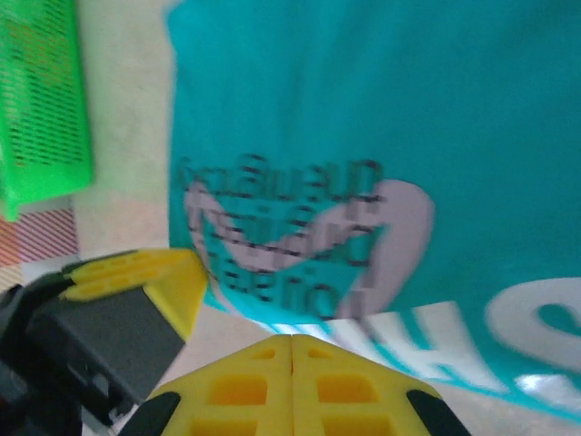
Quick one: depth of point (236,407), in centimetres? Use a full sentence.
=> Point (236,407) has a depth from the camera of 5.9cm.
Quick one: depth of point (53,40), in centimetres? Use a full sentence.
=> Point (53,40) has a depth from the camera of 40.4cm.
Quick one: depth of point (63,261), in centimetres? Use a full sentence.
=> Point (63,261) has a depth from the camera of 65.9cm.
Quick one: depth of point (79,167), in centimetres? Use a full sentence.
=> Point (79,167) has a depth from the camera of 44.1cm.
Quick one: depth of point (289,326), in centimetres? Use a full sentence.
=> Point (289,326) has a depth from the camera of 14.5cm.
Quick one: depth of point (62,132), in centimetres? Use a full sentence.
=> Point (62,132) has a depth from the camera of 42.4cm.
